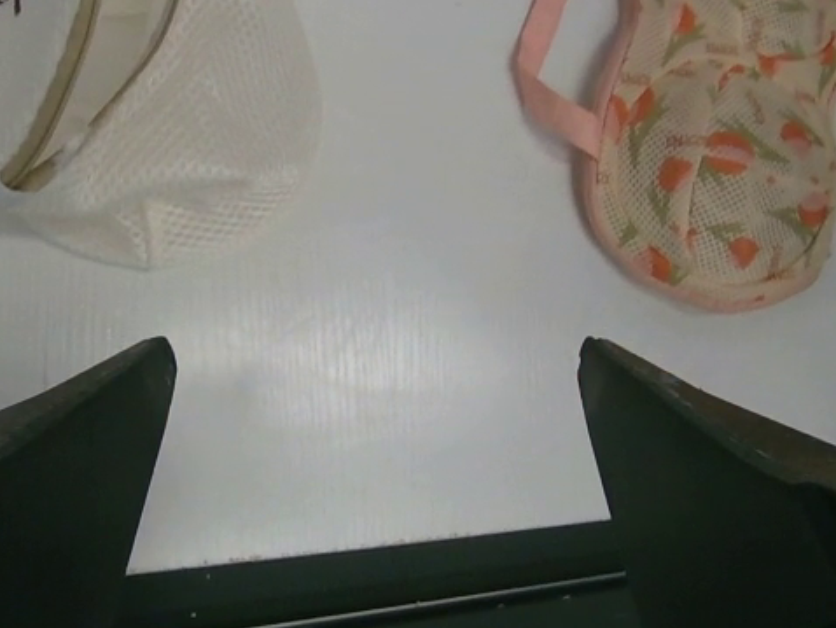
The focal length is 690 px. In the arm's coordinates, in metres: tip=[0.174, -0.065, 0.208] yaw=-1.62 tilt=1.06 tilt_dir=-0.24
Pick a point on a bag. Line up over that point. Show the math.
Bag: at (116, 91)
Spot straight below the gripper: (246, 360)
Gap right in the picture ≈ -0.063 m
Gap up in the picture ≈ 0.098 m
Picture right, in the arm's axes = (cos(yaw), sin(yaw)) = (cos(-1.62), sin(-1.62)) = (-0.049, -0.999)
Picture up, in the arm's axes = (-sin(yaw), cos(yaw)) = (0.999, -0.049)
Move = gap right × picture right + gap up × picture up = -0.063 × (-0.049, -0.999) + 0.098 × (0.999, -0.049) = (0.101, 0.058) m
New position = tip + move = (0.174, -0.065) + (0.101, 0.058) = (0.275, -0.007) m
Distance to move = √(0.101² + 0.058²) = 0.116 m
Lined up before moving (within 0.02 m)? 0.116 ≥ 0.02, so no
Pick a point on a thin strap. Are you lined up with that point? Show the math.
Thin strap: at (546, 105)
Spot straight below the gripper: (246, 360)
Gap right in the picture ≈ 0.168 m
Gap up in the picture ≈ 0.147 m
Picture right, in the arm's axes = (cos(yaw), sin(yaw)) = (cos(-1.62), sin(-1.62)) = (-0.049, -0.999)
Picture up, in the arm's axes = (-sin(yaw), cos(yaw)) = (0.999, -0.049)
Move = gap right × picture right + gap up × picture up = 0.168 × (-0.049, -0.999) + 0.147 × (0.999, -0.049) = (0.139, -0.175) m
New position = tip + move = (0.174, -0.065) + (0.139, -0.175) = (0.313, -0.240) m
Distance to move = √(0.139² + (-0.175)²) = 0.223 m
Lined up (within 0.02 m)? 0.223 ≥ 0.02, so no
